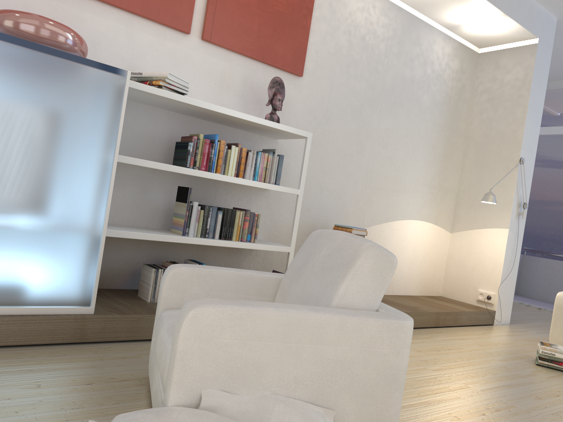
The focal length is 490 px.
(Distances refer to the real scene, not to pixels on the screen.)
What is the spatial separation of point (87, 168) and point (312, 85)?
241 cm

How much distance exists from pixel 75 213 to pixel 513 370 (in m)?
3.22

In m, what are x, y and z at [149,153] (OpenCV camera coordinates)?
(-0.97, -0.42, 3.58)

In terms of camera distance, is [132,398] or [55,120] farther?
[55,120]

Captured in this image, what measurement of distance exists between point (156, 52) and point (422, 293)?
4004mm

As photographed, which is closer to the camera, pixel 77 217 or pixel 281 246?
pixel 77 217

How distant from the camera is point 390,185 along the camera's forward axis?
5.22 meters

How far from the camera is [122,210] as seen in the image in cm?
350

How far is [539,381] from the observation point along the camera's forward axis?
343cm

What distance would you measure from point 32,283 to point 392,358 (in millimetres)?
1886

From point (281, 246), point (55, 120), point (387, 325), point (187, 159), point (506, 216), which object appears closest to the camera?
point (387, 325)

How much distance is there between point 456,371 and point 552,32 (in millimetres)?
4312

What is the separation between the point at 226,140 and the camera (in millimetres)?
3962

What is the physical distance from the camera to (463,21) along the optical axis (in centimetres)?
530

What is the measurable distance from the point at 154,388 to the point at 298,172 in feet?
9.12

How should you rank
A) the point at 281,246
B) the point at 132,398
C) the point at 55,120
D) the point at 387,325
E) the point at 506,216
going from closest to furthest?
1. the point at 387,325
2. the point at 132,398
3. the point at 55,120
4. the point at 281,246
5. the point at 506,216

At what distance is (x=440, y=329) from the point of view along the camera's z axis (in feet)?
15.5

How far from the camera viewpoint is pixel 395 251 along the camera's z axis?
538 cm

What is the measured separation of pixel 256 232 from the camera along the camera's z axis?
375 cm

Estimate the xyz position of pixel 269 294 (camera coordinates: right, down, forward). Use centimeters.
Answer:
(-6, 42, 246)

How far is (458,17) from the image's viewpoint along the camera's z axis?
5.22 m

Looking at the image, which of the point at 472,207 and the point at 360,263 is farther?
the point at 472,207

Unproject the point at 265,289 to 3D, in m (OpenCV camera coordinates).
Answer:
(-0.08, 0.40, 2.45)
